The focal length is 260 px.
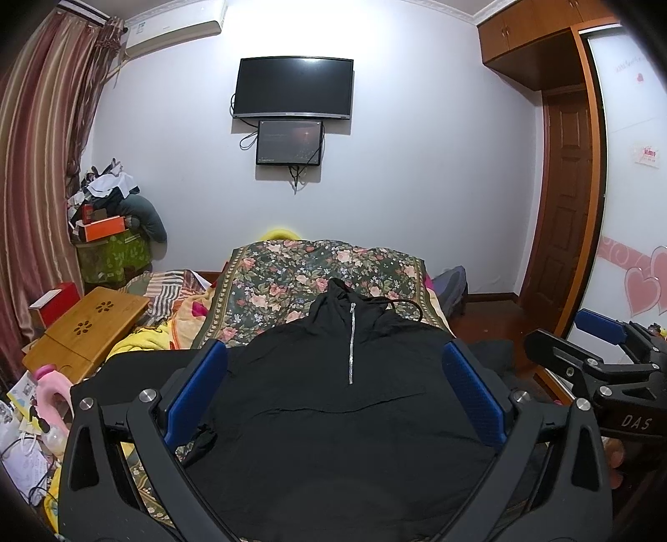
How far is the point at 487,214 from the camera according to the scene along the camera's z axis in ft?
5.619

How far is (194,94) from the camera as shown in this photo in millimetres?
1207

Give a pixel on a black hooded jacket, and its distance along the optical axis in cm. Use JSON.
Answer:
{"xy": [334, 417], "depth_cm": 33.4}

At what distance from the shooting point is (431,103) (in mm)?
1388

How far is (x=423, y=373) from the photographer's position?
15.23 inches

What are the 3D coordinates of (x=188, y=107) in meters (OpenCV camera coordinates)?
(-0.966, -1.061, 1.234)

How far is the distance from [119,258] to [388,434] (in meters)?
1.626

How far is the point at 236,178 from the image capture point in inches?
57.68

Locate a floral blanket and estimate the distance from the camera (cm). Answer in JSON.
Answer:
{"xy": [292, 284], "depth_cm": 81.2}

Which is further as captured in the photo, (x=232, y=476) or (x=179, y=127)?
(x=179, y=127)

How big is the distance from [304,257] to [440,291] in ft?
3.486

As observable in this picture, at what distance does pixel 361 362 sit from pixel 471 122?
1851 mm

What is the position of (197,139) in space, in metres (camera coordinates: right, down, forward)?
(-0.889, -0.831, 1.332)

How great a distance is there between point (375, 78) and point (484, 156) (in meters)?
0.967

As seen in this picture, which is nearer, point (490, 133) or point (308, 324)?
point (308, 324)

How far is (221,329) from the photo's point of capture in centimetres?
62.1

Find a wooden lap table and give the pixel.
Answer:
(88,329)

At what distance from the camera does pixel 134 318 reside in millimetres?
629

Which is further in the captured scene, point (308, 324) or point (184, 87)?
point (184, 87)

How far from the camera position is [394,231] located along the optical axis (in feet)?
5.566
